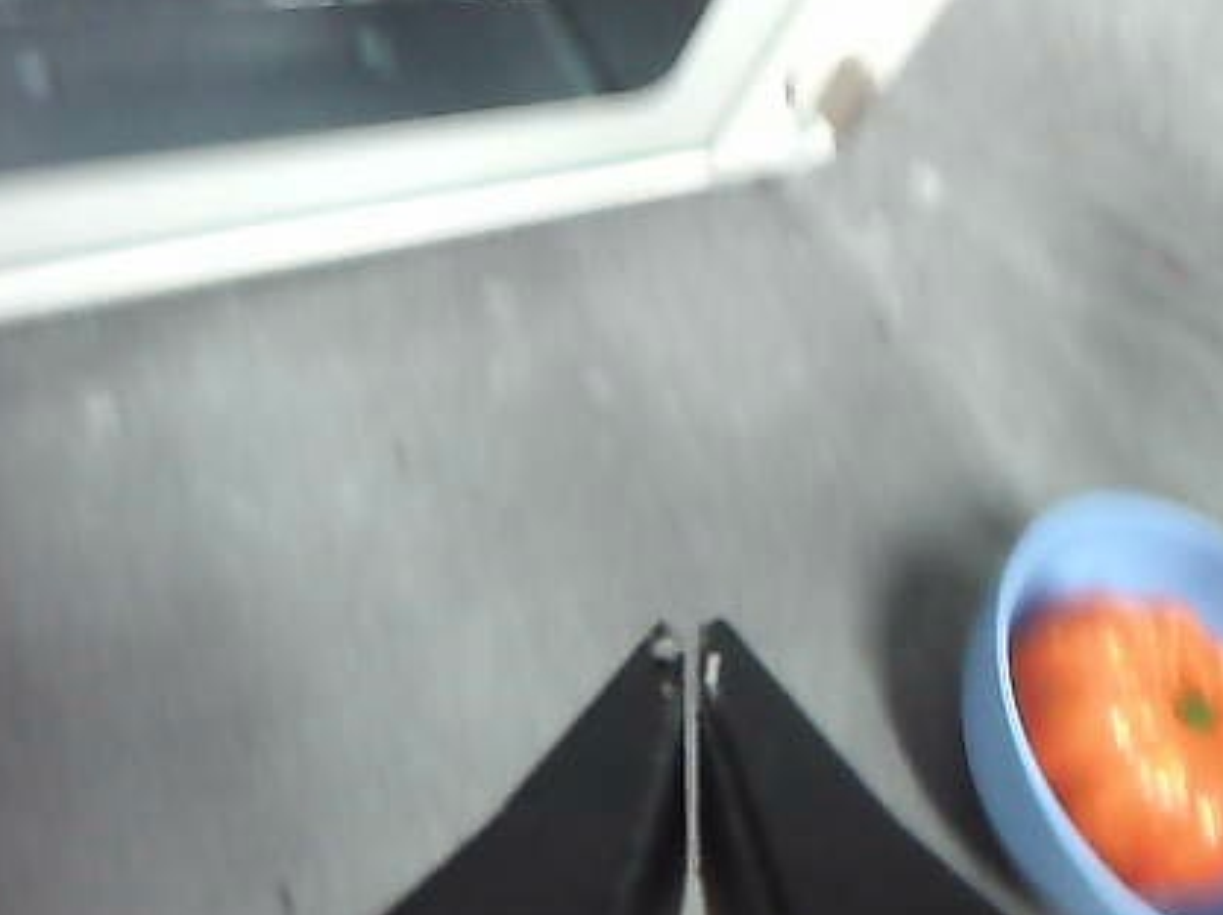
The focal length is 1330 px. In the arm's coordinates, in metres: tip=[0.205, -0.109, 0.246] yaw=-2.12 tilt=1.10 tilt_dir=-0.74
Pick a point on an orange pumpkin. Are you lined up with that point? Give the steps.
Orange pumpkin: at (1151, 725)
Spot straight below the gripper: below the image
Offset right in the image ~ 0.198 m
Offset up in the image ~ 0.101 m
Image right, in the arm's axes = (cos(yaw), sin(yaw)) = (cos(-2.12), sin(-2.12)) = (-0.522, -0.853)
Image up, in the arm's axes = (-sin(yaw), cos(yaw)) = (0.853, -0.522)
Move = offset right * image right + offset up * image up = 0.198 * (-0.522, -0.853) + 0.101 * (0.853, -0.522) = (-0.017, -0.222) m
Target = tip + move = (0.205, -0.109) + (-0.017, -0.222) = (0.188, -0.331) m
Distance to move = sqrt((-0.017)**2 + (-0.222)**2) = 0.223 m
Lined up (within 0.02 m)? 0.223 >= 0.02, so no
